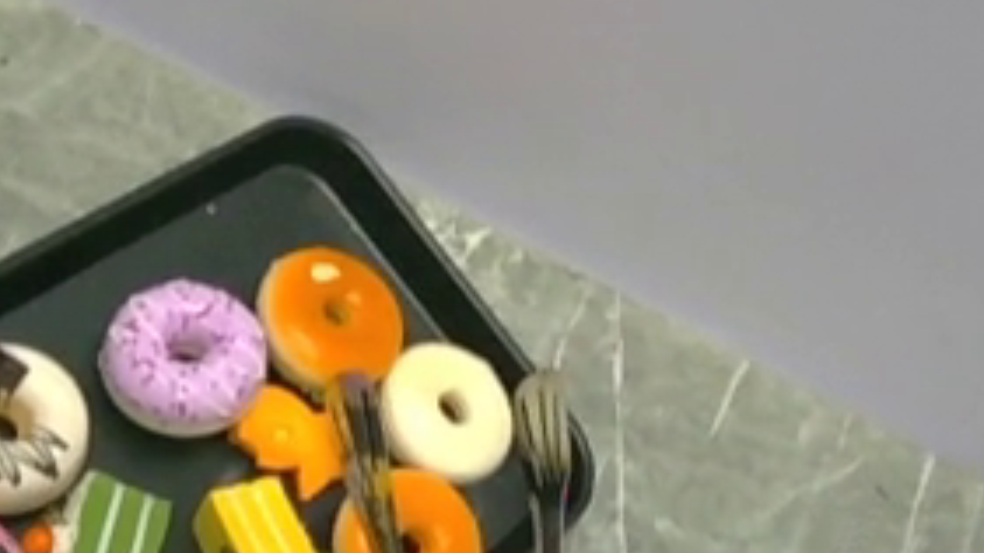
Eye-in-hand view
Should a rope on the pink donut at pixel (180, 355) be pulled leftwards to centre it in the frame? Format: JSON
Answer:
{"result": "no"}
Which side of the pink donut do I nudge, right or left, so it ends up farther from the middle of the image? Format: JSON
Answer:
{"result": "right"}
